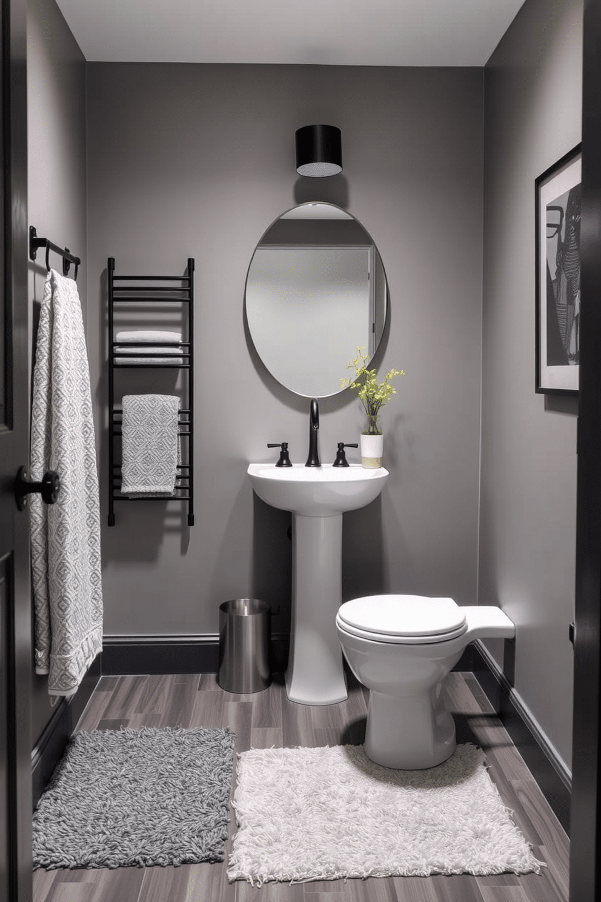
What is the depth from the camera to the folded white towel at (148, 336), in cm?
281.4
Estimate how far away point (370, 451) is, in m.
2.87
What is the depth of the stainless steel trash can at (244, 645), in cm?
282.4
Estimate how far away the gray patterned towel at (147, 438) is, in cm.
283.4
